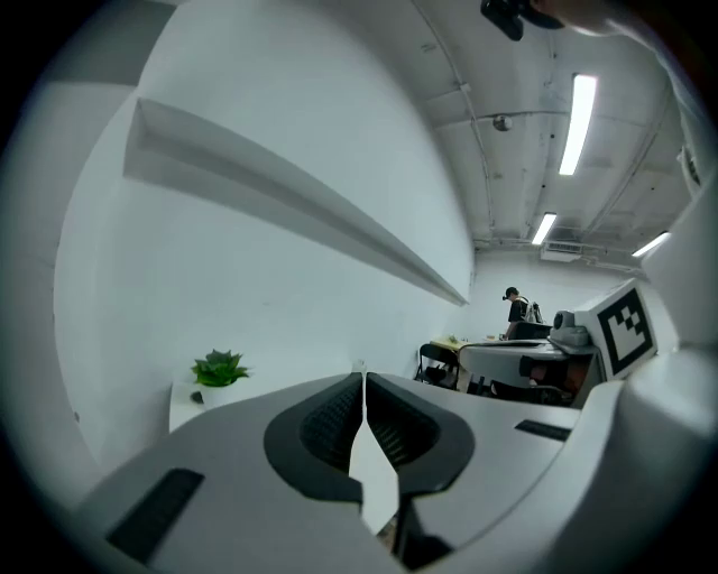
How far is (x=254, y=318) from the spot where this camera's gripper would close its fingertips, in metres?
0.589

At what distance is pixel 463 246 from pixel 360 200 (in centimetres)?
283.3

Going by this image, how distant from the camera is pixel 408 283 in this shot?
1.458 meters

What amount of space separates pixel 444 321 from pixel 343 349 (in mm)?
2322

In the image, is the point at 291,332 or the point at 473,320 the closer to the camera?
the point at 291,332

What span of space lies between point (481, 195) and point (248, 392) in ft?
12.010

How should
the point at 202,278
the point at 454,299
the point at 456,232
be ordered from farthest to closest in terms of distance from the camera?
1. the point at 454,299
2. the point at 456,232
3. the point at 202,278

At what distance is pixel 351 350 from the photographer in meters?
0.955

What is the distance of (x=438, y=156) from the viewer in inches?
59.67

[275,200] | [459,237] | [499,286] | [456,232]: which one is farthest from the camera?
[499,286]

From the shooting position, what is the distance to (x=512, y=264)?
11.933 feet

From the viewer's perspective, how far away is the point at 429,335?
6.730ft

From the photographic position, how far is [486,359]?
0.410 feet

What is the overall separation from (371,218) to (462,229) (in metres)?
2.642

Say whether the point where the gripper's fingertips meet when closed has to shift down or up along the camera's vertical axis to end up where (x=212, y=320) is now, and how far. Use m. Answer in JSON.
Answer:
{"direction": "down", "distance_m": 0.047}

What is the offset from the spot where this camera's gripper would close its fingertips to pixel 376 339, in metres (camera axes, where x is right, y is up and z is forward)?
(0.097, -0.295, 1.030)

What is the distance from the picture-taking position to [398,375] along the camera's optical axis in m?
1.478

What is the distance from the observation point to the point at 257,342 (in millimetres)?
557

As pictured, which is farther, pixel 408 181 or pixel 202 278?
pixel 408 181

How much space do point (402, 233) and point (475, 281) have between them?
4468 mm

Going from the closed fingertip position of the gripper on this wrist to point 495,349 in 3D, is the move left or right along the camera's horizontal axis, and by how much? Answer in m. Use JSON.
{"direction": "right", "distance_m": 0.112}

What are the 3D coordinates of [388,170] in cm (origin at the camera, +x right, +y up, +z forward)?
(15.1, 64.9, 81.8)

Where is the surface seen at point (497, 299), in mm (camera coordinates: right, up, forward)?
(3611, -296, 3794)

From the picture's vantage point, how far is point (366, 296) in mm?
1022

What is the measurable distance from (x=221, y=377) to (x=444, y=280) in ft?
6.706

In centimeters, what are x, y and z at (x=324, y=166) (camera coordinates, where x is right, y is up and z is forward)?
(-12.9, 43.5, 52.0)

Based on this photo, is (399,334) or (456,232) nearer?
(399,334)
